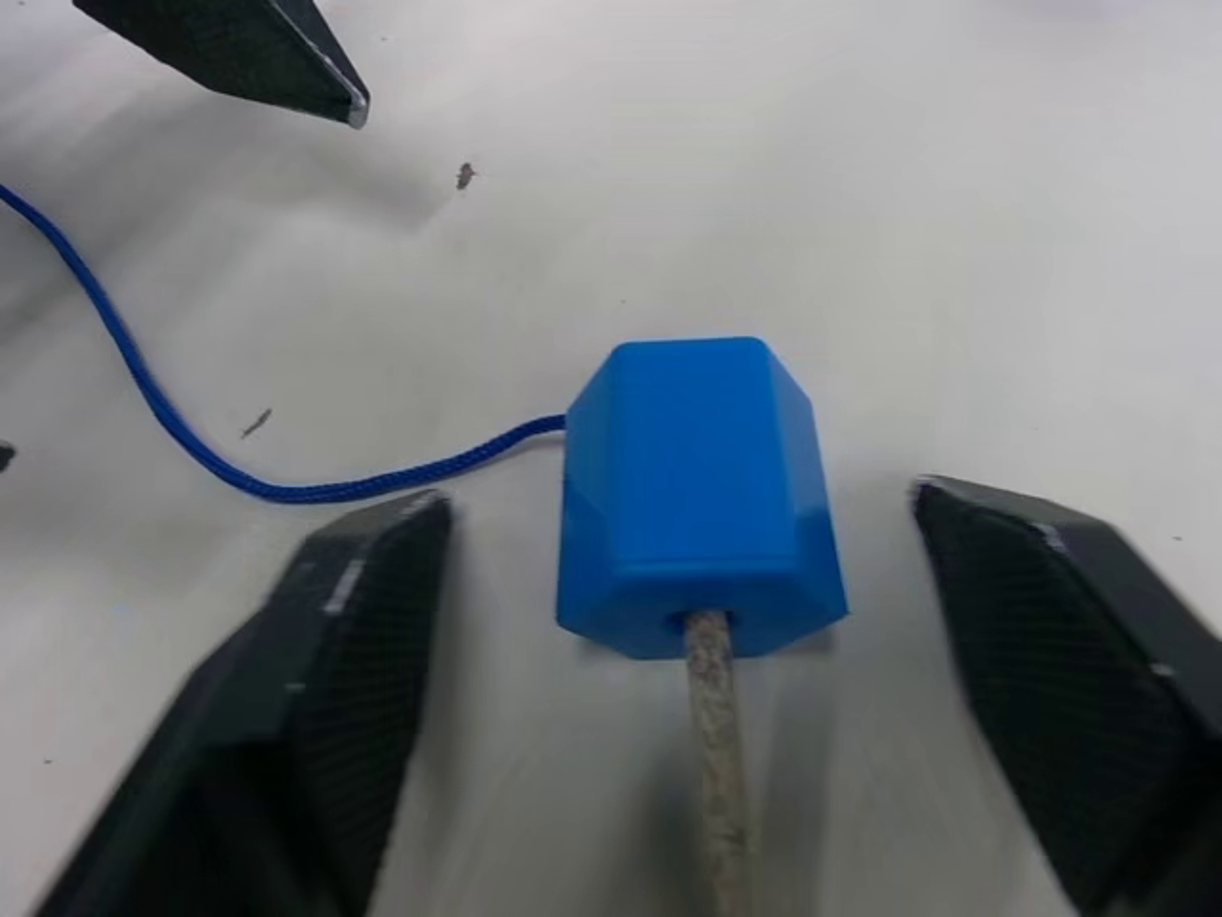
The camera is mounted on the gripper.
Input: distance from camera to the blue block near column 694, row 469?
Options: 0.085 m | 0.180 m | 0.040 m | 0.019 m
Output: 0.085 m
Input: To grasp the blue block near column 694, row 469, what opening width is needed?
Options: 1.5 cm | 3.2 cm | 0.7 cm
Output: 3.2 cm
